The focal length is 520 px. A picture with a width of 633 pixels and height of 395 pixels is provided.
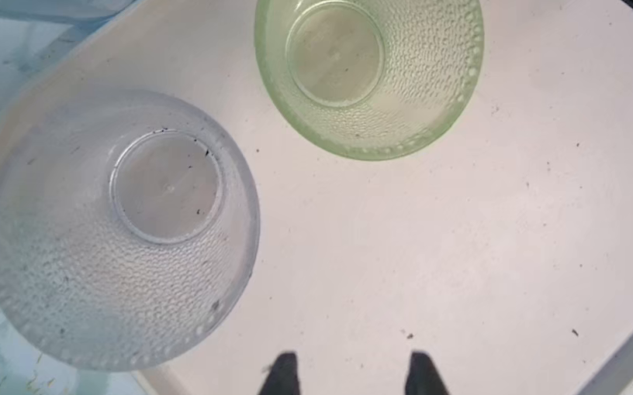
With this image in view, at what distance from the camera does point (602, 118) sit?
0.251 metres

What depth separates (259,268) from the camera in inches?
9.53

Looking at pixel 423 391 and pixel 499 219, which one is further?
pixel 499 219

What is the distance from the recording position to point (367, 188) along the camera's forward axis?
243mm

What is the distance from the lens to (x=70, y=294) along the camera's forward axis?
0.157m

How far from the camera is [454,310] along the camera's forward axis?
257 mm

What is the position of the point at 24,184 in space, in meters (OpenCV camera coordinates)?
(-0.079, -0.005, 0.149)

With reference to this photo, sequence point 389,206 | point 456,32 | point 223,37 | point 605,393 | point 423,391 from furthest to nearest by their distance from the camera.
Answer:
point 605,393, point 389,206, point 223,37, point 456,32, point 423,391

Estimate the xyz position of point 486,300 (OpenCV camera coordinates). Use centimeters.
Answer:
(8.2, 4.3, 25.8)

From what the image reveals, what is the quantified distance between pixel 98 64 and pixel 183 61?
35mm

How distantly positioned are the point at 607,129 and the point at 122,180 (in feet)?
0.753

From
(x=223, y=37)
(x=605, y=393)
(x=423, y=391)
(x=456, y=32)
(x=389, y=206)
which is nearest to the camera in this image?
(x=423, y=391)

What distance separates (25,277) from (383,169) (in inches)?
5.71

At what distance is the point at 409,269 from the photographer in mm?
251

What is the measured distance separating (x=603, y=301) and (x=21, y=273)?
0.251 metres

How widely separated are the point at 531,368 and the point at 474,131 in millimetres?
111

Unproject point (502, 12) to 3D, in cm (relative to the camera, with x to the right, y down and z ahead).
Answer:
(9.1, -8.4, 23.7)

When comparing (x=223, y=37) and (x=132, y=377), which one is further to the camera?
(x=132, y=377)

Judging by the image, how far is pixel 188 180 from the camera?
0.229 metres

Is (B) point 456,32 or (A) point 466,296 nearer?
(B) point 456,32

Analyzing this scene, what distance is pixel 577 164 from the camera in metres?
0.253

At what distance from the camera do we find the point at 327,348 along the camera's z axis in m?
0.252
